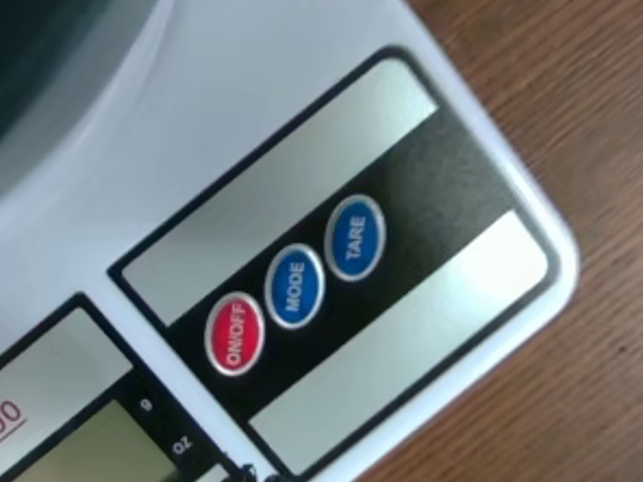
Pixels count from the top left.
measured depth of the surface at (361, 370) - 13.7 centimetres
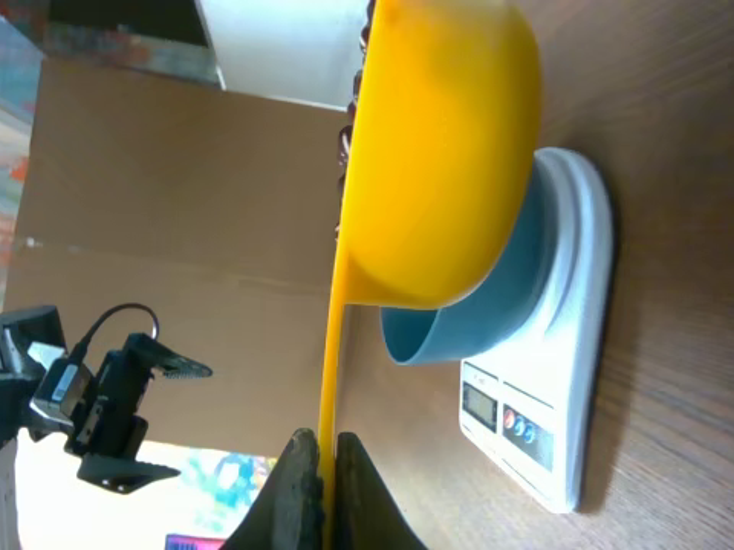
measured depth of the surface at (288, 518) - 6.1 centimetres
